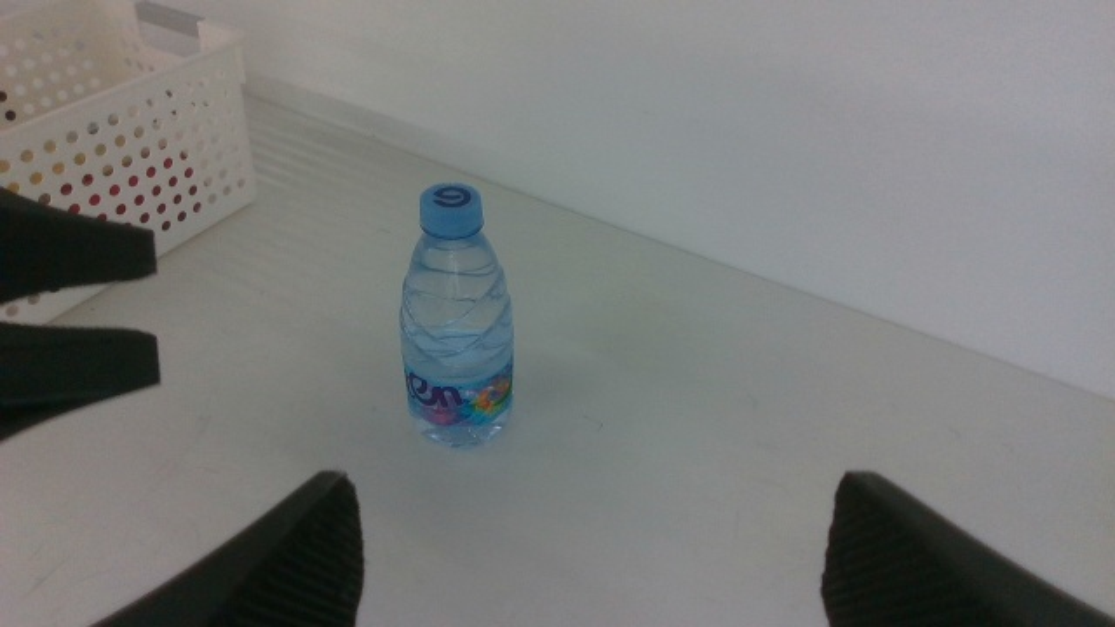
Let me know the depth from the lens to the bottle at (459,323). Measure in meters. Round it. About 0.42 meters.
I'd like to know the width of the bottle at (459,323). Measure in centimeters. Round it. Maybe 6 centimeters.
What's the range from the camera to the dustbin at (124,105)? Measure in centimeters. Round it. Approximately 54 centimeters.
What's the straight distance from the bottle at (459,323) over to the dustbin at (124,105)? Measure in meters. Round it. I'd say 0.31 meters.
